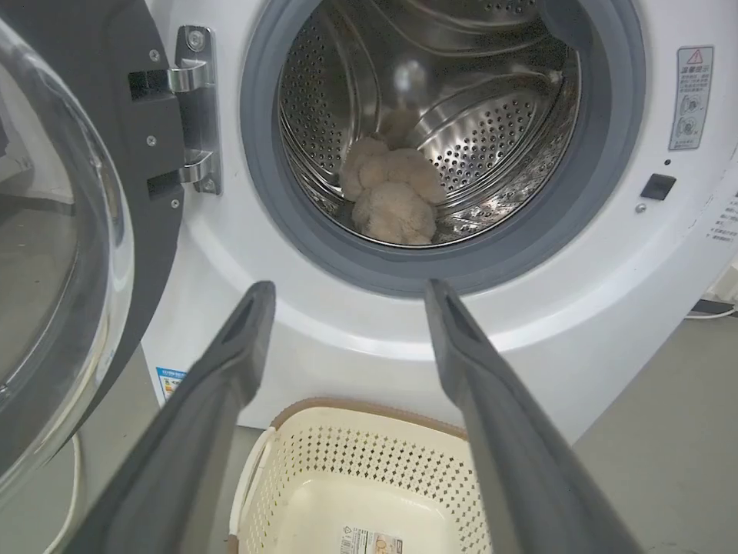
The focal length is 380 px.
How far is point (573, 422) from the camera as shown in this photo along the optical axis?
20.09 inches

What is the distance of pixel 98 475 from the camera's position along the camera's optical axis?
0.50 meters

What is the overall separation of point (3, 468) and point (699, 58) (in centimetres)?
52.9

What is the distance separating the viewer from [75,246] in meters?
0.23

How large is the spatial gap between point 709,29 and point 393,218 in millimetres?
391

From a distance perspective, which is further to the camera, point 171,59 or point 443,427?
point 443,427

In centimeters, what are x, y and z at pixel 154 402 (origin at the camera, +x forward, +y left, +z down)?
(58.9, 34.8, 20.2)

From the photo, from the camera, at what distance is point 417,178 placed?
24.27 inches

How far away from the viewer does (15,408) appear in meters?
0.22

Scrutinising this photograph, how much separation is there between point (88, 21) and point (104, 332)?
0.18 metres

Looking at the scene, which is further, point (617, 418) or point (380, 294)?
point (617, 418)

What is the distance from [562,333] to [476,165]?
39.9 centimetres

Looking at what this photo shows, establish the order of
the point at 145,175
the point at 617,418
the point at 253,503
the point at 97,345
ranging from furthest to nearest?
the point at 617,418
the point at 253,503
the point at 145,175
the point at 97,345

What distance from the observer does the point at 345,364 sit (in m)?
0.46

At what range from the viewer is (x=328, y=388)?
49.3 centimetres

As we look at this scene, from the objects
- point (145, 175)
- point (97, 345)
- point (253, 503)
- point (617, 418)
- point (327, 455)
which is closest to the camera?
point (97, 345)

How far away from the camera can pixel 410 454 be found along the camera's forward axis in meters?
0.52

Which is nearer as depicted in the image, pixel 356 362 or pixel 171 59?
pixel 171 59

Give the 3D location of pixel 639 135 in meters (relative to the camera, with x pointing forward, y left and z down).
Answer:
(0.314, -0.226, -0.118)

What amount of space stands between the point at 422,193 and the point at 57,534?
0.68 metres

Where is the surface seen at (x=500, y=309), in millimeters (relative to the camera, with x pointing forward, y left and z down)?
(425, -144, 36)

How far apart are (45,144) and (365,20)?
1.734 ft

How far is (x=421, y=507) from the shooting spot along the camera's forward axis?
0.54 meters
